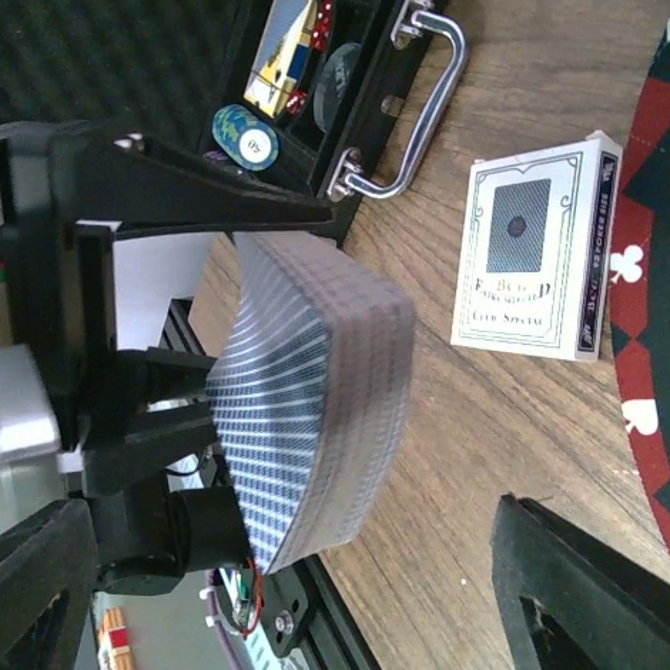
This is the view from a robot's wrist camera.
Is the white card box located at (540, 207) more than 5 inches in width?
no
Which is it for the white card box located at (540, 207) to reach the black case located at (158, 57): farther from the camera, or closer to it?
farther
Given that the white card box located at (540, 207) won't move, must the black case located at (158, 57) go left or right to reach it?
right
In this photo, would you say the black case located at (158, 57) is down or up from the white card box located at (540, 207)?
up
